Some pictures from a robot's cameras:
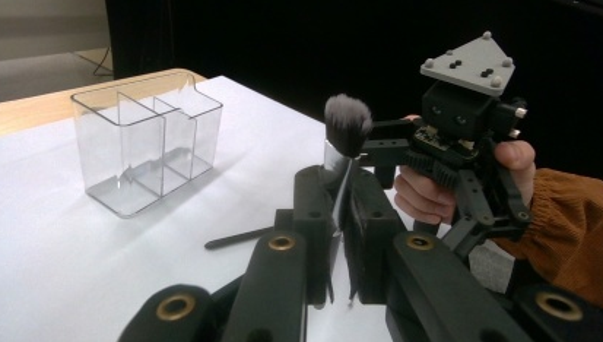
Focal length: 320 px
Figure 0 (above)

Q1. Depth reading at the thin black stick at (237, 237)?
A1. 30.7 centimetres

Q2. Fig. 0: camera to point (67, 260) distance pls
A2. 24.7 centimetres

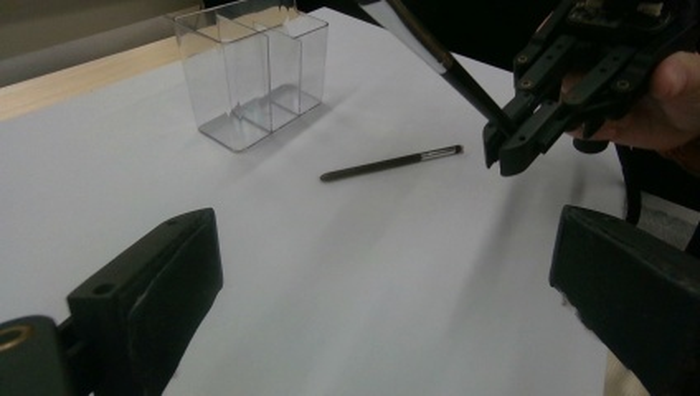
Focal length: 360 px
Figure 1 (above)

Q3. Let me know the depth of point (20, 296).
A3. 21.0 centimetres

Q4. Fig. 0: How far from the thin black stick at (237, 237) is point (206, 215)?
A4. 4.4 centimetres

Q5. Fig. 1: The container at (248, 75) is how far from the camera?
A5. 28.4 centimetres

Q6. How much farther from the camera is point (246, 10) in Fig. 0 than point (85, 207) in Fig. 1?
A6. 78.2 centimetres

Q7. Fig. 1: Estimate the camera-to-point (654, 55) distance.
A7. 17.8 centimetres

